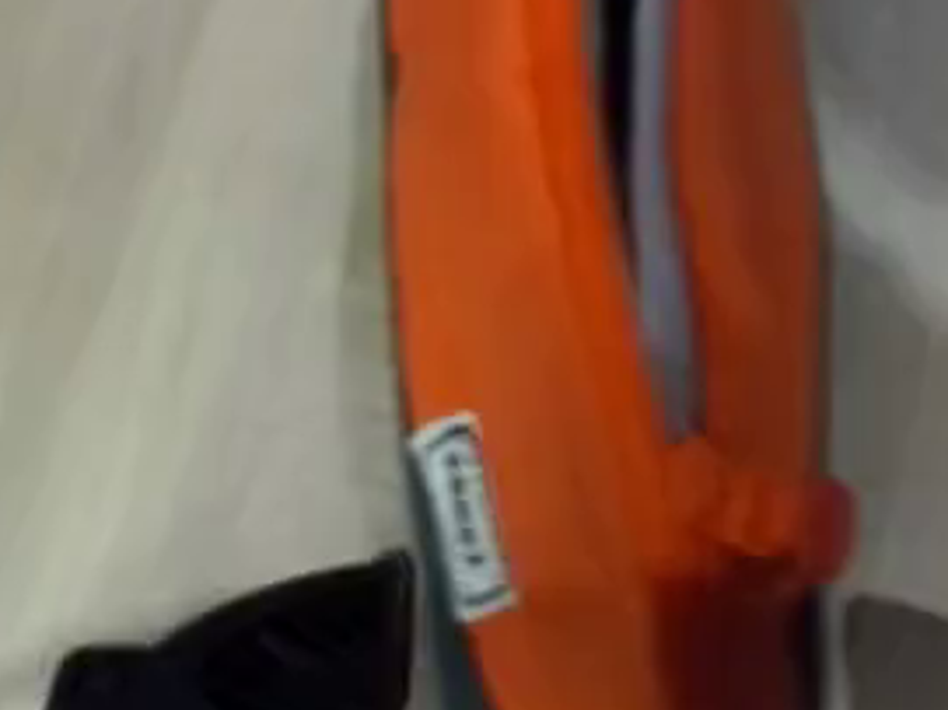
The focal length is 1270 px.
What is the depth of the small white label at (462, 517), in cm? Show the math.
Real span: about 3.8 cm
Edges: (441, 422), (484, 616)
Span in pixels = sqrt((484 - 441)^2 + (616 - 422)^2) = 199 px
Distance = focal length * real span / span in pixels = 1270 * 3.8 / 199 = 24.3 cm
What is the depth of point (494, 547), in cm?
23.2
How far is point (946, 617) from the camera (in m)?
0.276
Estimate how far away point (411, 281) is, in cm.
24.6
